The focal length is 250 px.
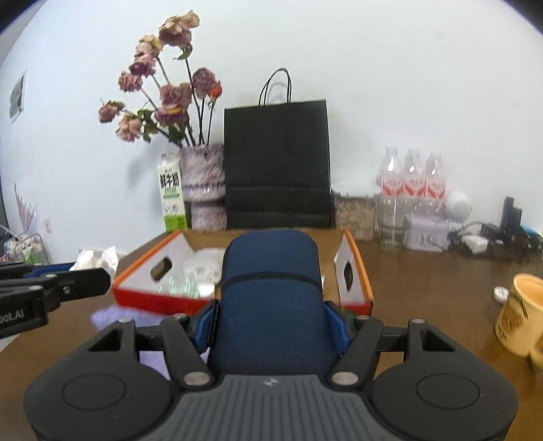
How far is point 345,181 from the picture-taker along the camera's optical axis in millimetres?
641

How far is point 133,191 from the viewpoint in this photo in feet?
2.762

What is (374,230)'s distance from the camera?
22.37 inches

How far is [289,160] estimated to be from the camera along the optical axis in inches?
21.77

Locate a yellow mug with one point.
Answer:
[523, 315]

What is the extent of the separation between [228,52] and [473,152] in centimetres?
75.7

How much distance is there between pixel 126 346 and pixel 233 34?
81.4cm

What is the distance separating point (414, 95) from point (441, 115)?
0.300ft

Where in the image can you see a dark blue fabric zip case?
(272,292)

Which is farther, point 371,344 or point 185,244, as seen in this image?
point 185,244

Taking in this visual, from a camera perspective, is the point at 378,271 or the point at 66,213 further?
the point at 66,213

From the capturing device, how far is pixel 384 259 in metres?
0.489

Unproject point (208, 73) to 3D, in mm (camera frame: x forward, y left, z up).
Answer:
(455, 142, 385)

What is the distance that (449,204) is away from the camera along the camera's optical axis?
530 mm

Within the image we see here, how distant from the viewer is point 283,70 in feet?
1.849

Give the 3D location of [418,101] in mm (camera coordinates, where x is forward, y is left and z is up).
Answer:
(498, -383, 377)

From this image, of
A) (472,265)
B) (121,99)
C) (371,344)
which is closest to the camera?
(371,344)

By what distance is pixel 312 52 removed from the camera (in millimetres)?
524

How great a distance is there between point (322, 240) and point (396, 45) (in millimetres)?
574
